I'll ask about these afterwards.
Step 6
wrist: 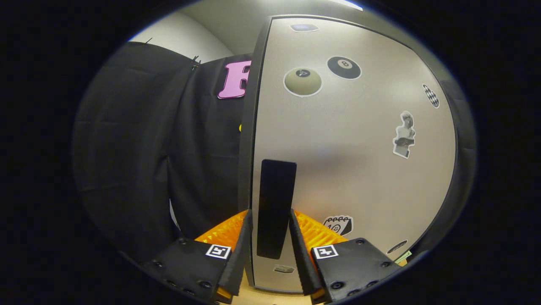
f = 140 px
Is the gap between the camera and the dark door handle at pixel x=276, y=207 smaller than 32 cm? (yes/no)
Yes.
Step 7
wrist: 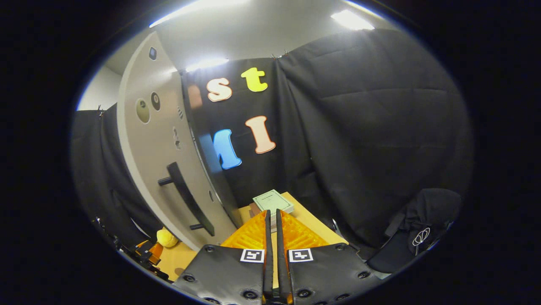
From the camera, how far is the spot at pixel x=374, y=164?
29.6 cm.
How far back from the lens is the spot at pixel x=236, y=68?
42.5 cm.
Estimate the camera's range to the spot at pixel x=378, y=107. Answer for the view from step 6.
11.2 cm.
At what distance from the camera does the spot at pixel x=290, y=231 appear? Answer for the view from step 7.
9.0 cm.
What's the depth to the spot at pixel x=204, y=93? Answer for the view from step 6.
54.6 cm.
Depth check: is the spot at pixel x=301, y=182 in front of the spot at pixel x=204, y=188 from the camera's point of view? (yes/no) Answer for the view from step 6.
Yes.
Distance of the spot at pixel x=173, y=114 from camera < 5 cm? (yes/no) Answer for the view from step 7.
No.
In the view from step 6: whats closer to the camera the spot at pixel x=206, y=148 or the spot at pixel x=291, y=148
The spot at pixel x=291, y=148.
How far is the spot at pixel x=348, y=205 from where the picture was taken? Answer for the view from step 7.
37.4 cm.
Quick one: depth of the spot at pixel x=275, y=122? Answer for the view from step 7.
48.6 cm.
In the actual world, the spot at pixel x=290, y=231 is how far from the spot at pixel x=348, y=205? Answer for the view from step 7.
39.8 cm.
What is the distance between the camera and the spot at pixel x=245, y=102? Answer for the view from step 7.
44.8 cm.
